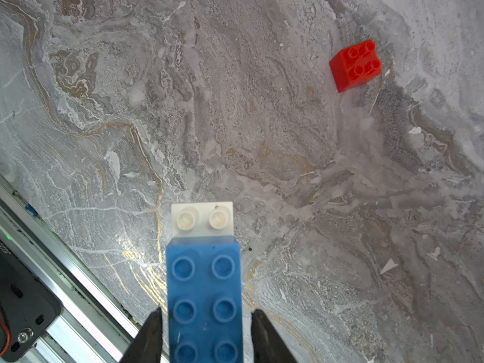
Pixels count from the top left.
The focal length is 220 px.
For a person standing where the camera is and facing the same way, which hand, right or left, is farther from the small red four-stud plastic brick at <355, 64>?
Left
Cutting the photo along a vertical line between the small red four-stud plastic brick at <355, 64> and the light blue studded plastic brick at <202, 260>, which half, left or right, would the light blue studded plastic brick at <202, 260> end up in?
Left
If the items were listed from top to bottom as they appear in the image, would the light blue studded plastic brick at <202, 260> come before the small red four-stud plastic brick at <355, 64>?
No
